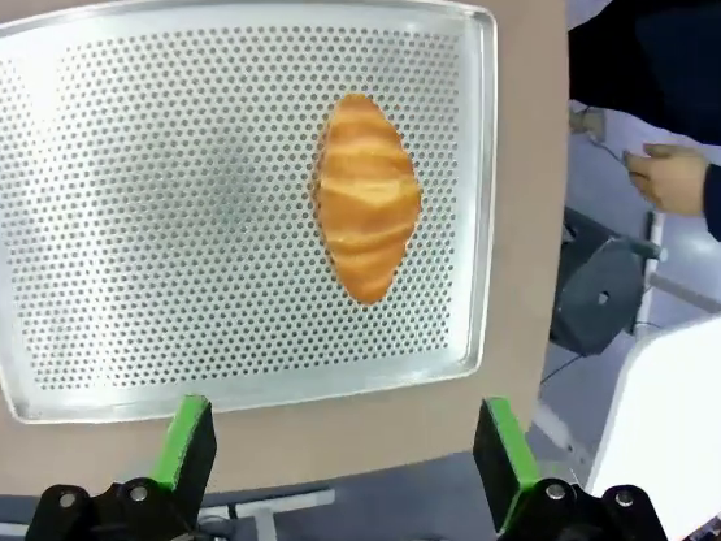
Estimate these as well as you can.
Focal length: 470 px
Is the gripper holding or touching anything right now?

No, its jaws are open and empty.

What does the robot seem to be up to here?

It seems to be reaching toward a tray with a bread item on it, perhaps to pick the item up.

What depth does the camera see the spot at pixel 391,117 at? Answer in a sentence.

It's roughly 13.2 inches from the lens.

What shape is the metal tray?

It is a rectangle with rounded corners.

